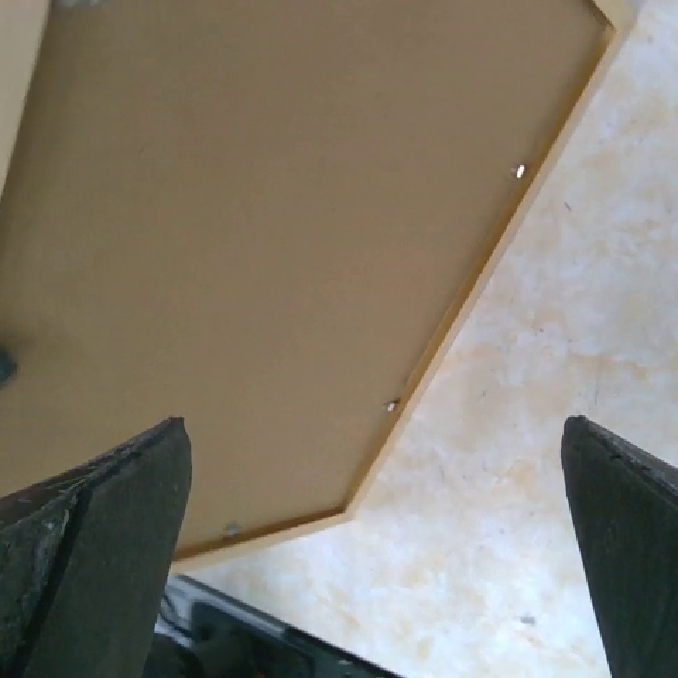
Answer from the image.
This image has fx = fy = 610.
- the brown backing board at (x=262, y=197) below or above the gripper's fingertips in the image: Above.
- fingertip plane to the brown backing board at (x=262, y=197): 15 cm.
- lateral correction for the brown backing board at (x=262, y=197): Left.
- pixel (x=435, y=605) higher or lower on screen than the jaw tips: Lower.
